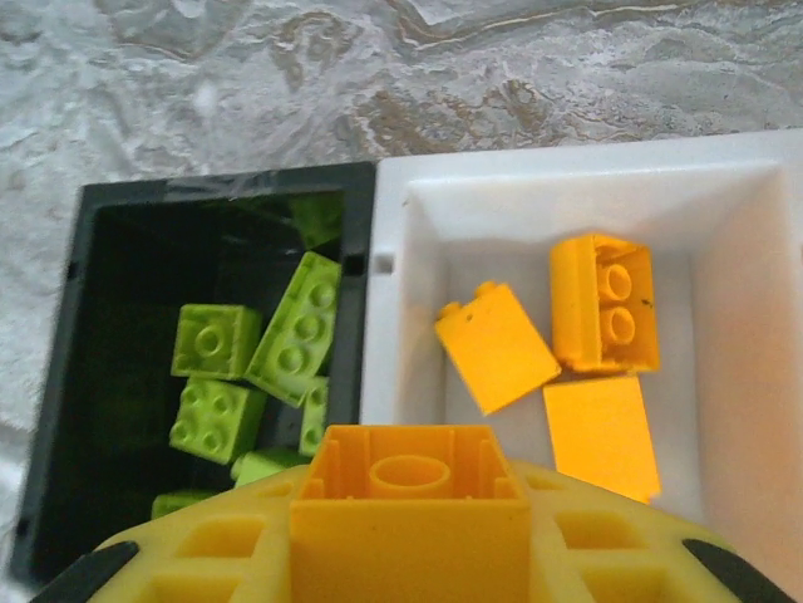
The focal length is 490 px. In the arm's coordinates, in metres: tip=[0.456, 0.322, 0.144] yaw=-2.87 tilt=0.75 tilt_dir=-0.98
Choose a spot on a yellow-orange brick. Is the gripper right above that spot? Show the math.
Yellow-orange brick: pixel (407, 509)
Where the gripper would land: (408, 487)
Gap right in the picture ≈ 0.009 m
Gap up in the picture ≈ 0.001 m
Picture right, in the arm's axes = (cos(yaw), sin(yaw)) = (cos(-2.87), sin(-2.87)) = (-0.963, -0.268)
Picture up, in the arm's axes = (-sin(yaw), cos(yaw)) = (0.268, -0.963)
Move = gap right × picture right + gap up × picture up = 0.009 × (-0.963, -0.268) + 0.001 × (0.268, -0.963) = (-0.008, -0.003) m
Target = tip + move = (0.456, 0.322) + (-0.008, -0.003) = (0.448, 0.319) m
Distance to move = √((-0.008)² + (-0.003)²) = 0.009 m
Lined up (within 0.02 m)? 0.009 < 0.02, so yes
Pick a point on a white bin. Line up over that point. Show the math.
White bin: pixel (740, 250)
Where the gripper would land: (408, 487)
Gap right in the picture ≈ 0.087 m
Gap up in the picture ≈ 0.063 m
Picture right, in the arm's axes = (cos(yaw), sin(yaw)) = (cos(-2.87), sin(-2.87)) = (-0.963, -0.268)
Picture up, in the arm's axes = (-sin(yaw), cos(yaw)) = (0.268, -0.963)
Move = gap right × picture right + gap up × picture up = 0.087 × (-0.963, -0.268) + 0.063 × (0.268, -0.963) = (-0.067, -0.084) m
Target = tip + move = (0.456, 0.322) + (-0.067, -0.084) = (0.389, 0.238) m
Distance to move = √((-0.067)² + (-0.084)²) = 0.107 m
Lined up already (within 0.02 m)? 0.107 ≥ 0.02, so no
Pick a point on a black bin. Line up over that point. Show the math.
Black bin: pixel (75, 377)
Where the gripper would land: (408, 487)
Gap right in the picture ≈ -0.136 m
Gap up in the picture ≈ 0.032 m
Picture right, in the arm's axes = (cos(yaw), sin(yaw)) = (cos(-2.87), sin(-2.87)) = (-0.963, -0.268)
Picture up, in the arm's axes = (-sin(yaw), cos(yaw)) = (0.268, -0.963)
Move = gap right × picture right + gap up × picture up = -0.136 × (-0.963, -0.268) + 0.032 × (0.268, -0.963) = (0.140, 0.006) m
Target = tip + move = (0.456, 0.322) + (0.140, 0.006) = (0.596, 0.328) m
Distance to move = √(0.140² + 0.006²) = 0.140 m
Lined up already (within 0.02 m)? 0.140 ≥ 0.02, so no
